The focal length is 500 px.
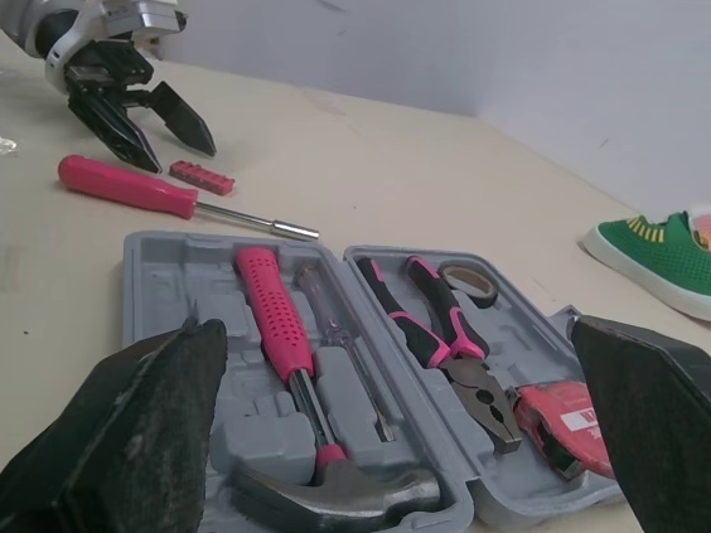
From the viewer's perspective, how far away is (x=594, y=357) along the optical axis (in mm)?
89

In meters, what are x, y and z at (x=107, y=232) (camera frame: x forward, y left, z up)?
(0.306, 0.150, 0.020)

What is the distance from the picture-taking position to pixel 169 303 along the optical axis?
25.5 cm

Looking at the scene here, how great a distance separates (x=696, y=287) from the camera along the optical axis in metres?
0.44

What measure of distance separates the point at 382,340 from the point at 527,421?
0.269 ft

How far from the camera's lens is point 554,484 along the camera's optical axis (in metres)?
0.21

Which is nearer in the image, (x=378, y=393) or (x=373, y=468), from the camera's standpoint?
(x=373, y=468)

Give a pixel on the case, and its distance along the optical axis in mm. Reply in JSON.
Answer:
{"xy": [329, 382], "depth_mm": 225}

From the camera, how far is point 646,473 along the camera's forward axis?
0.07 m

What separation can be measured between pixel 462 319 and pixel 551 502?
0.12 metres

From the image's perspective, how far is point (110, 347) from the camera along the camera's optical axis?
22.8 centimetres

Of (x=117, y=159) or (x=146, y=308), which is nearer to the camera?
(x=146, y=308)

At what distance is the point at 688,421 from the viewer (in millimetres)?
63

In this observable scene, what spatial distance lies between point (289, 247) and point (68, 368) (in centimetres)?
13.8

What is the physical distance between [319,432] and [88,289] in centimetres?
14.6

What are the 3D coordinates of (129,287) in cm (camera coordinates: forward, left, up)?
(23.3, 10.5, -1.0)

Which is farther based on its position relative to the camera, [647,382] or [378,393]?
[378,393]

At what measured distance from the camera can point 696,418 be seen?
0.06m
